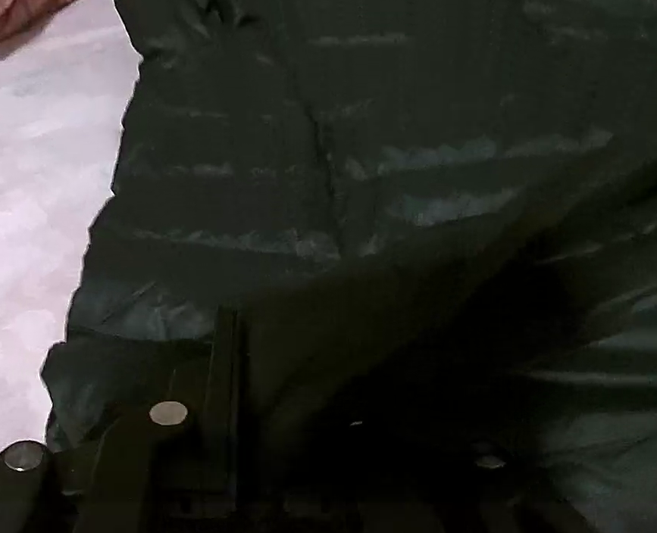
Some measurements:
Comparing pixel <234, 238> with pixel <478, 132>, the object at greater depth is pixel <478, 132>.
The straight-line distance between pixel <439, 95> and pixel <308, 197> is 10 cm.
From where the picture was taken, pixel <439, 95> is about 23 cm away.
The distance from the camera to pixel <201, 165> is 20 cm.
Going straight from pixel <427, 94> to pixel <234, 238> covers 13 cm.
